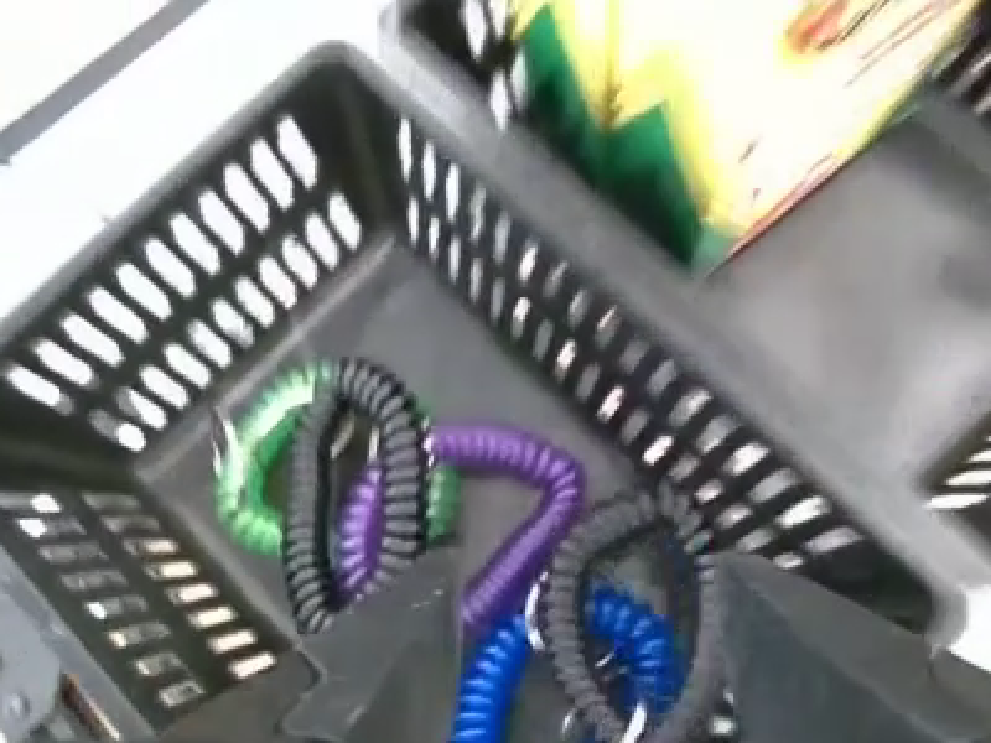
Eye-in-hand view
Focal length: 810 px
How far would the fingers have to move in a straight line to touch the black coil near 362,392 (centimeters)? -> 7.9cm
